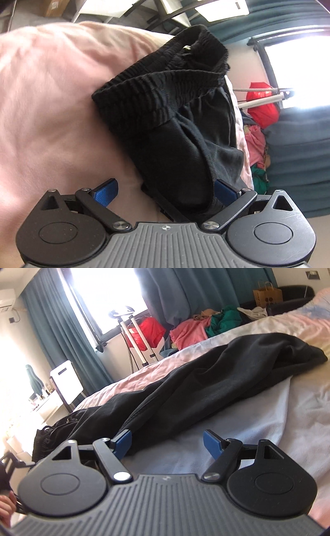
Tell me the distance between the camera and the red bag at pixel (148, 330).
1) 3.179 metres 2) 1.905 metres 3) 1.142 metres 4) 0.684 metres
3) 1.142 metres

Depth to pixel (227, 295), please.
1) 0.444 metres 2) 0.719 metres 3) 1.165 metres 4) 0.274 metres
3) 1.165 metres

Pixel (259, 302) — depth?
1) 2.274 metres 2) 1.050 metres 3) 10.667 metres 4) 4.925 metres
2) 1.050 metres

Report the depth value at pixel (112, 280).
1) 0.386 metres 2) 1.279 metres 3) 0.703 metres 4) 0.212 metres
2) 1.279 metres

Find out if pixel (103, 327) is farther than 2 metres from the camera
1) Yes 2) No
2) No

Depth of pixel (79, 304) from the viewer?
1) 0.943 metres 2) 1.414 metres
2) 1.414 metres

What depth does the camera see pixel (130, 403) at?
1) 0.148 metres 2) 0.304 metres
2) 0.304 metres

